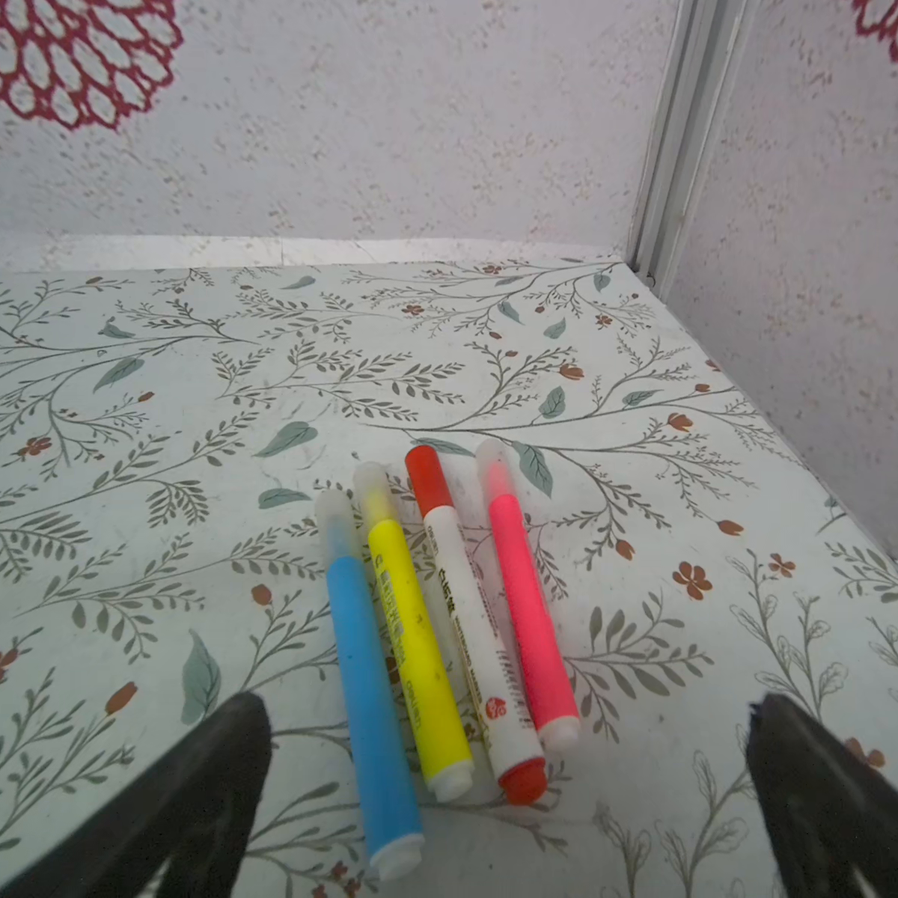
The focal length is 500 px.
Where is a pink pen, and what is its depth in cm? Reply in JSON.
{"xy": [526, 615], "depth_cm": 18.8}
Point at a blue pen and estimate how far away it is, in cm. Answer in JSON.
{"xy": [371, 685], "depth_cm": 16.5}
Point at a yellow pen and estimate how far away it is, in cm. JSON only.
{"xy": [414, 630], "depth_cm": 18.0}
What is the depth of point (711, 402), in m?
0.316
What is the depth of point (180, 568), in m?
0.205
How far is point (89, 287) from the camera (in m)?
0.352
